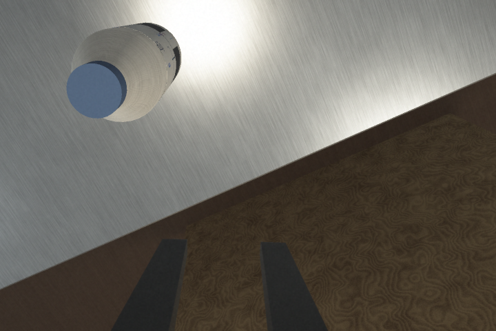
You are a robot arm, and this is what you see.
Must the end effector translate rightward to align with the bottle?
No
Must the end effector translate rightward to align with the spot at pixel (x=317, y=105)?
Yes
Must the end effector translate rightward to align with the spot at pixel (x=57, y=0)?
No
